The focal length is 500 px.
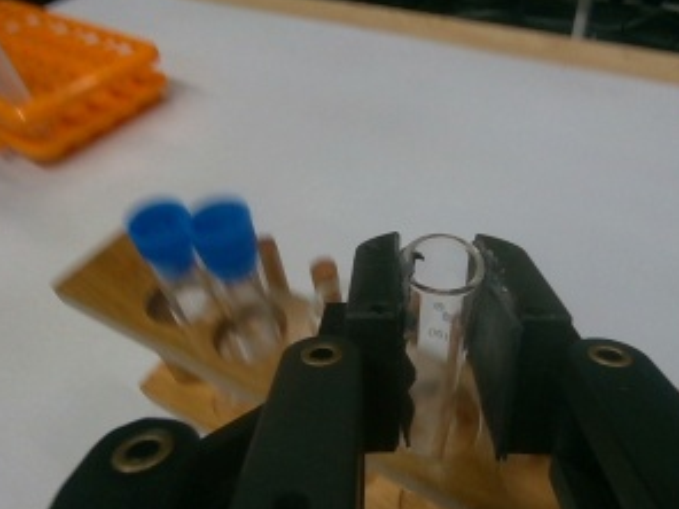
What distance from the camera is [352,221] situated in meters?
0.31

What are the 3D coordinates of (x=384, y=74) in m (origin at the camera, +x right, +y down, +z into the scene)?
(0.039, -0.155, 0.425)

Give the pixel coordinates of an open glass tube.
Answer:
(441, 310)

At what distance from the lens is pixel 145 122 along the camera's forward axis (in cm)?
41.7

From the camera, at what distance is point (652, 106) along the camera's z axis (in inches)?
13.63

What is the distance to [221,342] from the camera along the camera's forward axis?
0.15 metres

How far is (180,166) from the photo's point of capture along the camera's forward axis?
36.9 centimetres

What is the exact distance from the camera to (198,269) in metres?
0.15

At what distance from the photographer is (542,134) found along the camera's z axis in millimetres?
341

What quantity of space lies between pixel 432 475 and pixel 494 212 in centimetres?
22.6

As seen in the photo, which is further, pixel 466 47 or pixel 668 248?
pixel 466 47

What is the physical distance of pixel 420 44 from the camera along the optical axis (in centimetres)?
45.5

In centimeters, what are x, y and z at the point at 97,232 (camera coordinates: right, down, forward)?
(-15.1, -1.4, 32.9)

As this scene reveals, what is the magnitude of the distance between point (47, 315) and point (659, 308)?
1.055ft

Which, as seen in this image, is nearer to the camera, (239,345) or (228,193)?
(239,345)

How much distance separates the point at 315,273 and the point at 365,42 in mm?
359

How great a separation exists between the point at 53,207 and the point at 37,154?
4.8 cm

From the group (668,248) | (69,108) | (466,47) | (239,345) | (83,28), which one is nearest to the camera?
(239,345)
